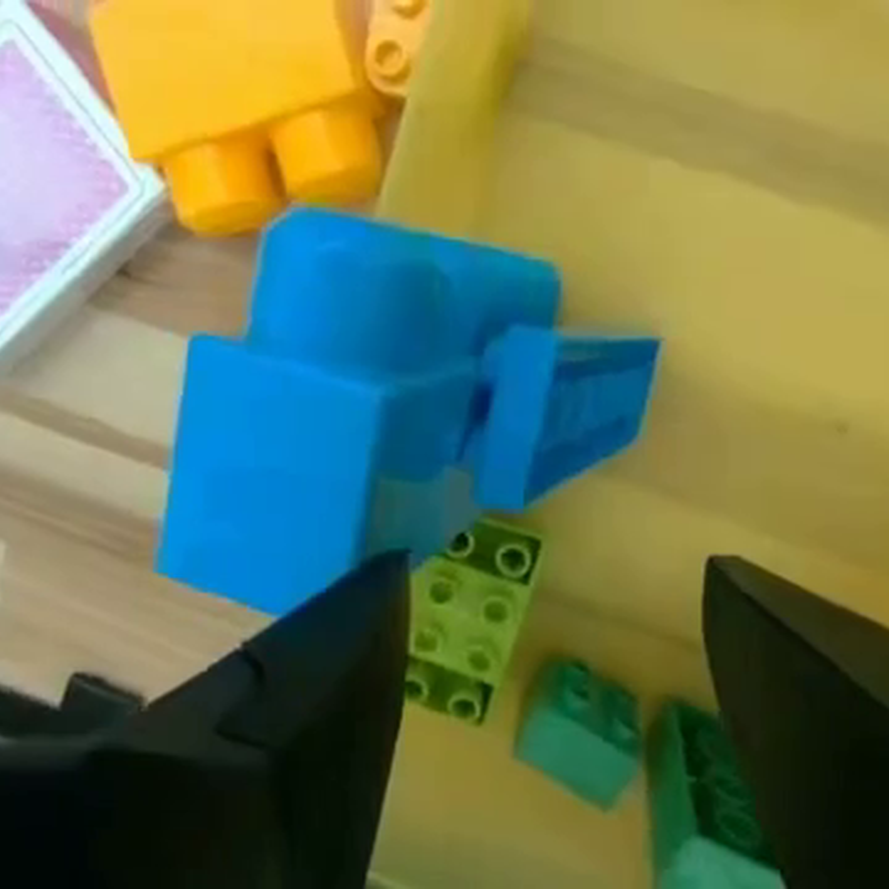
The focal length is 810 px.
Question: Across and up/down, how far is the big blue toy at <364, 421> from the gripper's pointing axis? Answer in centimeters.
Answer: 2.7 centimeters left, 2.1 centimeters up

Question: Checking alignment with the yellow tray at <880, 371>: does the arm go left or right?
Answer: Right

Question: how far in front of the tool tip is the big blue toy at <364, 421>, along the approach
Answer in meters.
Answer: 0.006 meters

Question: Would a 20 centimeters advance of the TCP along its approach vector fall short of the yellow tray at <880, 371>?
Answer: No

